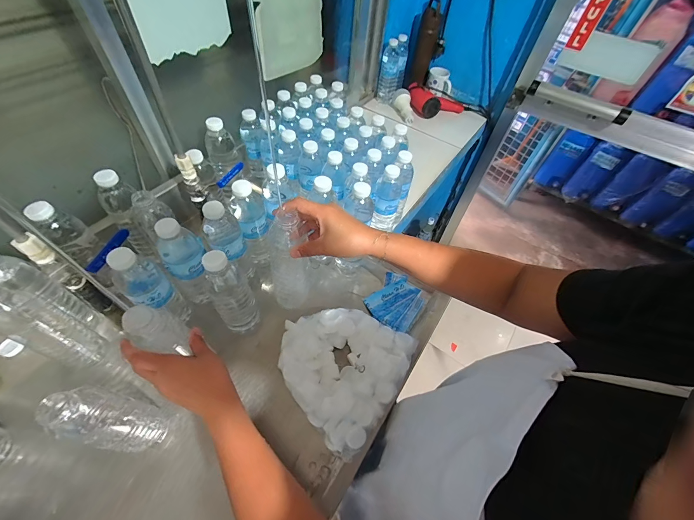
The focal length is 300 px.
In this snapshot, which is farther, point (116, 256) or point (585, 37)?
point (585, 37)

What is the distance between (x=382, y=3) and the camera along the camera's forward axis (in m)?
0.990

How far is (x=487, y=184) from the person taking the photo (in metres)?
2.090

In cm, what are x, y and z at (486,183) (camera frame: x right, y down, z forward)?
(97.6, -53.7, 208.5)

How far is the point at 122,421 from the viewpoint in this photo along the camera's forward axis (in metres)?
0.413

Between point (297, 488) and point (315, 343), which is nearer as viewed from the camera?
point (297, 488)

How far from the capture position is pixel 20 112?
603 mm

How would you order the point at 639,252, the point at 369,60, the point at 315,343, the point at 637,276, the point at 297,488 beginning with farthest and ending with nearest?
the point at 639,252, the point at 369,60, the point at 315,343, the point at 297,488, the point at 637,276

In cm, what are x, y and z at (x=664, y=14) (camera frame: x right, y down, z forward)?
(139.9, -108.4, 131.4)

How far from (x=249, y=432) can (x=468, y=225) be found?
2.017 meters

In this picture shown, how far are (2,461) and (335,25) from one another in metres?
1.418

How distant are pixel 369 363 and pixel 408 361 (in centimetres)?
7.2

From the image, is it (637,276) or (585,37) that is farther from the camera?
(585,37)

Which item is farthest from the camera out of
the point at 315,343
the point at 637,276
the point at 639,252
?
the point at 639,252

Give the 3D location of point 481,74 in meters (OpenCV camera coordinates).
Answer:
(0.498, -0.690, 1.107)

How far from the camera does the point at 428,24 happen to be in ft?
3.478

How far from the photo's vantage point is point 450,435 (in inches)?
10.63

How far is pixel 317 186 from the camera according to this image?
1.684ft

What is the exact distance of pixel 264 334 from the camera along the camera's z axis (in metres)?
0.565

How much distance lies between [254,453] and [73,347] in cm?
37.3

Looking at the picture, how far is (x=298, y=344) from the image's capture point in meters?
0.519

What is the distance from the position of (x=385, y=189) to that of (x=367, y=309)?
0.918ft

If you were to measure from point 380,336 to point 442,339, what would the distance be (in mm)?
1078
